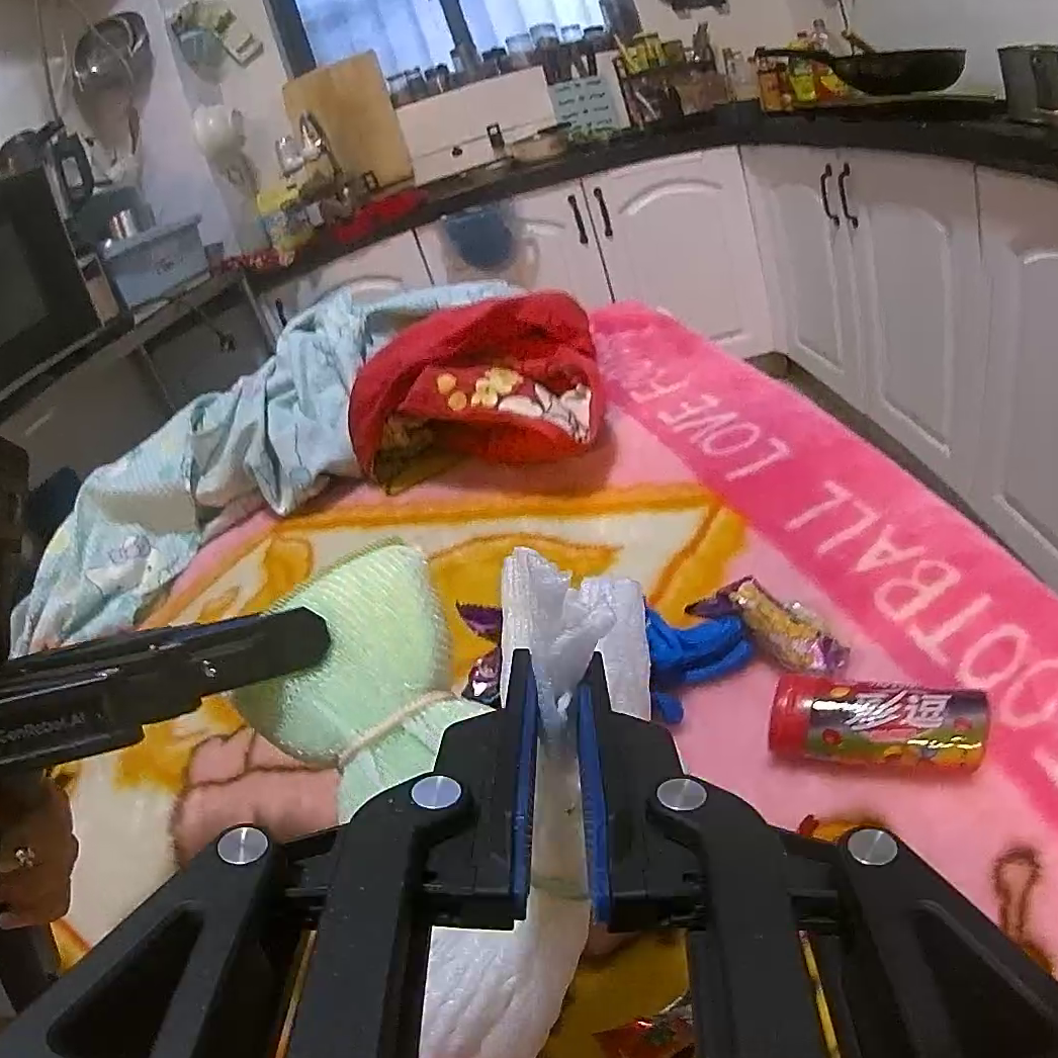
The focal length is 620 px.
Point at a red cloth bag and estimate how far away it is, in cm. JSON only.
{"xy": [501, 381], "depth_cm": 43.0}
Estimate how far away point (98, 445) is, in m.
1.163
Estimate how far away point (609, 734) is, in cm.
9.4
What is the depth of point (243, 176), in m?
1.575
